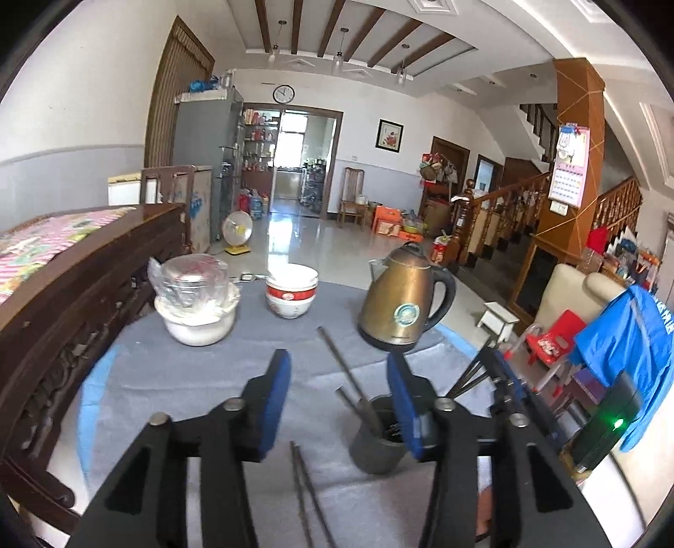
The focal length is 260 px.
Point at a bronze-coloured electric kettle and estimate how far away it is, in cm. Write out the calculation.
Pixel: (394, 318)
Edge pixels: (364, 338), (429, 262)
Size in pixels = √((429 − 364)² + (338 − 262)²) = 100 px
True size ≈ 21.8 cm
Depth = focal length × true size / size in pixels = 260 × 21.8 / 100 = 56.7 cm
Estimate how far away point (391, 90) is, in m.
3.456
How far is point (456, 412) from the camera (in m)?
0.069
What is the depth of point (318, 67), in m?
2.917
